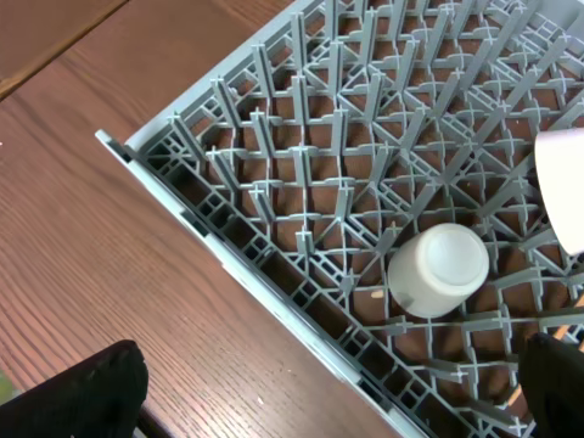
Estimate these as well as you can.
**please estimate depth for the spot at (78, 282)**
42.0 centimetres

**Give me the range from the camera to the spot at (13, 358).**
40.4 centimetres

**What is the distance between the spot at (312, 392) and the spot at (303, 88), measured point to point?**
31.4 centimetres

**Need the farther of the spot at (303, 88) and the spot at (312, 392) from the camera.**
the spot at (303, 88)

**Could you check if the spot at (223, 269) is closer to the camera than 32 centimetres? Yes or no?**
no

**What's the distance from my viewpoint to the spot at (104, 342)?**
40.0 centimetres

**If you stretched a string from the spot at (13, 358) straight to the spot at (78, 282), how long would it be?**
8.9 centimetres

